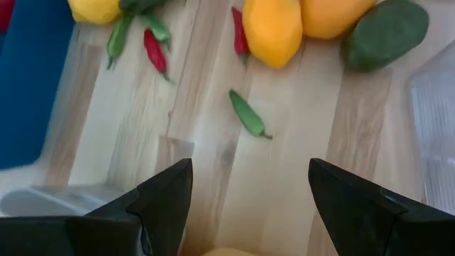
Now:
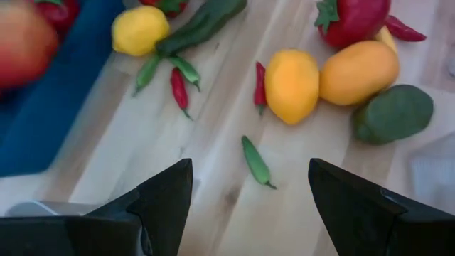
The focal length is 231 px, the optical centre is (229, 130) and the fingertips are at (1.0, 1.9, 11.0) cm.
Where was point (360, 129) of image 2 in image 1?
[351, 58]
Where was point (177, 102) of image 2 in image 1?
[154, 65]
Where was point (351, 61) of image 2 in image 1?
out of view
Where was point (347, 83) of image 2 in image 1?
[331, 10]
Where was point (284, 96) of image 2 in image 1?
[266, 39]
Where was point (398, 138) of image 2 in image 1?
[393, 58]
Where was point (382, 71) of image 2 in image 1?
out of view
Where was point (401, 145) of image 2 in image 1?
[398, 68]
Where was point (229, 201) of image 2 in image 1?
[226, 160]
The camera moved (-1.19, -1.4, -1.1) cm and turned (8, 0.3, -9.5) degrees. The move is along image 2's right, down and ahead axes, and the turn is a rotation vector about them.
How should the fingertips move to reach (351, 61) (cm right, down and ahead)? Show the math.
Same point in image 1: out of view, so can't triangulate
Estimated depth: about 21.7 cm
Right of the camera: about 11.6 cm
Down from the camera: about -6.6 cm
From the fingertips = (right, down, depth) - fingertips = (11.6, -6.6, 21.7) - (1.0, 1.9, 11.0) = (10.6, -8.5, 10.7) cm
Would the fingertips close on that exact spot? no
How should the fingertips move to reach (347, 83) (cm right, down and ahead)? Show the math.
Same point in image 1: (331, 10)
Lens distortion: small
With the camera's turn undone = (331, 10) rotated by (-8, -0.3, 9.5) degrees = (339, 65)
Disparity in y = 65 - 83 = -18 px
Pixels from centre = 65 - 130 = -65 px
Depth = (focal length * move down - pixels from centre * move ahead) / disparity = (231 * (-1.4) - (-65) * (-1.1)) / (-18) = (-323.4 - 71.5) / (-18) = -394.9 / (-18) = 21.9 cm
Right of the camera = (x - centre x) * depth / focal length = (347 - 229) * 21.9 / 231 = 11.2 cm
Down from the camera = (y - centre y) * depth / focal length = (83 - 130) * 21.9 / 231 = -4.5 cm
From the fingertips = (right, down, depth) - fingertips = (11.2, -4.5, 21.9) - (1.0, 1.9, 11.0) = (10.2, -6.4, 10.9) cm
Would the fingertips close on that exact spot? no
